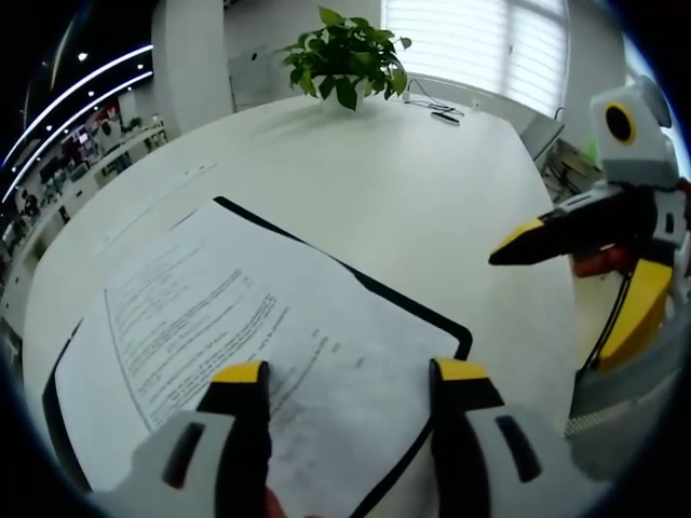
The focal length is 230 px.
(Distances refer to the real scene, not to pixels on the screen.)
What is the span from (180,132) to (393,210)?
2.727 metres

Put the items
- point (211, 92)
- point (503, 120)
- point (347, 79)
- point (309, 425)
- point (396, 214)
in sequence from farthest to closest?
point (211, 92) → point (503, 120) → point (347, 79) → point (396, 214) → point (309, 425)

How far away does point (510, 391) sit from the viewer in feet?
0.350

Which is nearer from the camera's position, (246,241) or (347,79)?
(246,241)

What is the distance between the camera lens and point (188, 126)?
1.733 metres

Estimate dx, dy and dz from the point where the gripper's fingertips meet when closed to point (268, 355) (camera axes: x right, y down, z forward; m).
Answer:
(-0.052, 0.000, 0.007)

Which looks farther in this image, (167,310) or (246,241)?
(246,241)

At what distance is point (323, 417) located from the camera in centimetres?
9.8

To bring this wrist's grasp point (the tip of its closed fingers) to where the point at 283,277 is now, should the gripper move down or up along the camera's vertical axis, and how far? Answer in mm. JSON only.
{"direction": "up", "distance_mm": 45}

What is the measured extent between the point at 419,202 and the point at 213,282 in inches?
8.93

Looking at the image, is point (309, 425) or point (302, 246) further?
point (302, 246)

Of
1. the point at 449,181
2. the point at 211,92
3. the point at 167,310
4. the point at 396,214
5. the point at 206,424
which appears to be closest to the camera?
the point at 206,424

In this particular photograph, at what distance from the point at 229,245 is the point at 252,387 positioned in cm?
14.8

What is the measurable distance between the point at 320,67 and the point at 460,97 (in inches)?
67.38

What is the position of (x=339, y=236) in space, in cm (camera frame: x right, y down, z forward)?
(-0.8, -2.0, 20.7)

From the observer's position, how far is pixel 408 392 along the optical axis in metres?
0.107

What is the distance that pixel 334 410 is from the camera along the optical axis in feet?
0.331

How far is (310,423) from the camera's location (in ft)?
0.313

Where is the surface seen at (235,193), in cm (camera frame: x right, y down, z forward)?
(-14.9, -8.7, 26.7)

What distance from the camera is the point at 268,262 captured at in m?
0.173

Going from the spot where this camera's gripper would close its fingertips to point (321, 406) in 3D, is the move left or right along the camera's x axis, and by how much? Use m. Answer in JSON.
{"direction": "left", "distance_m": 0.018}

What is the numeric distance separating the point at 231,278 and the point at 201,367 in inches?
2.91

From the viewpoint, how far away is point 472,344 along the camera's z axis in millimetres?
134

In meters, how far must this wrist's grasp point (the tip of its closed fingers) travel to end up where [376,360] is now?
0.013

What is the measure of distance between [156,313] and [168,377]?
60mm

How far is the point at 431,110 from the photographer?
2.499 feet

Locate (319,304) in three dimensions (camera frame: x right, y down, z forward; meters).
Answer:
(-0.019, 0.030, 0.147)
